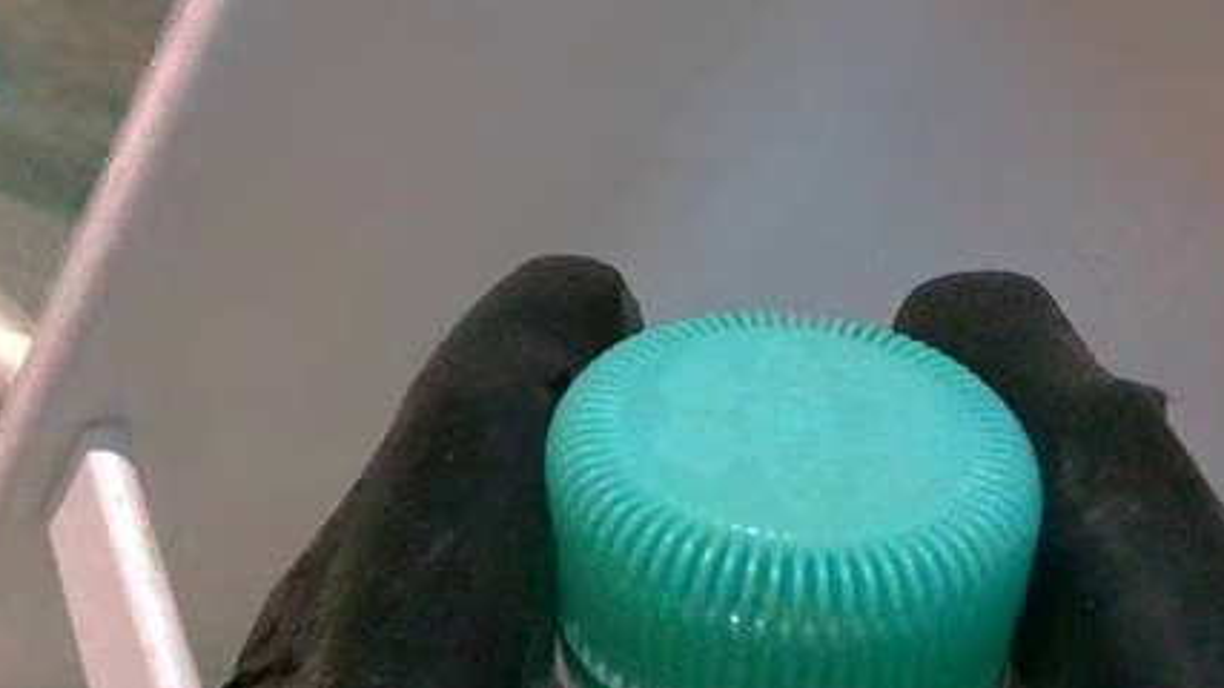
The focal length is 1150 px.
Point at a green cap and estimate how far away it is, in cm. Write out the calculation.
Position in the image: (795, 503)
Edges: (560, 557), (1030, 557)
Span in pixels = 1030 - 560 = 470 px
Physical span ≈ 2.7 cm
Distance from the camera = focal length × physical span / span in pixels = 1150 × 2.7 / 470 = 6.6 cm
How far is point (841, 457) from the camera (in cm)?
6.7
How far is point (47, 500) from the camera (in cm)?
19.5
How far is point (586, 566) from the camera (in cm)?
6.5
